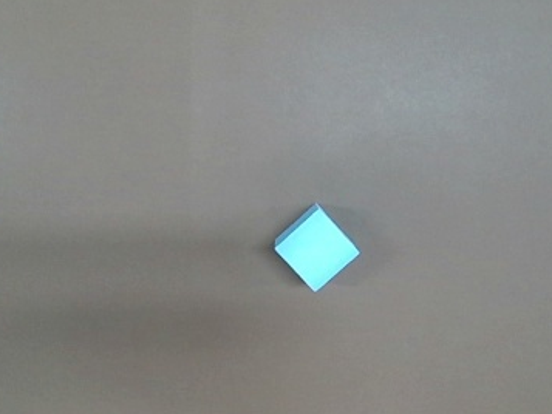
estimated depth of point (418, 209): 63.8 centimetres
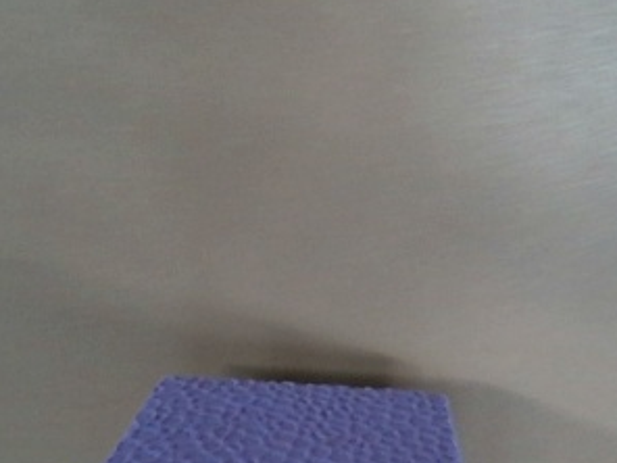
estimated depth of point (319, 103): 17.3 centimetres
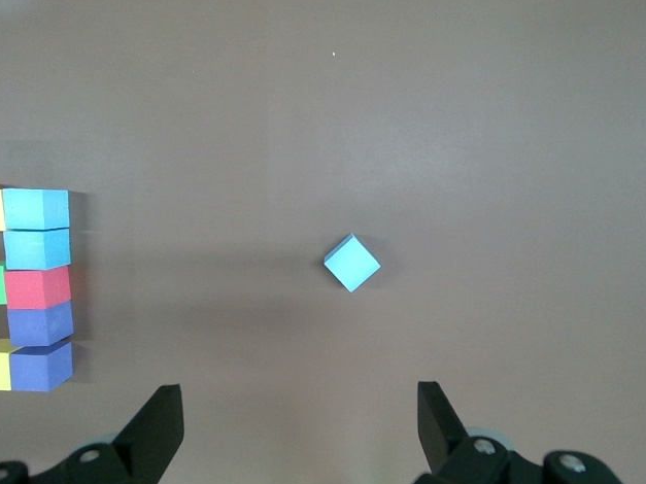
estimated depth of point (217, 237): 65.1 centimetres
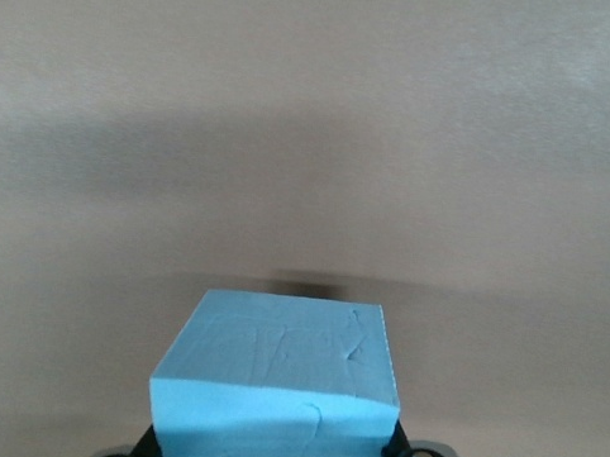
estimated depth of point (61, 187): 20.2 centimetres
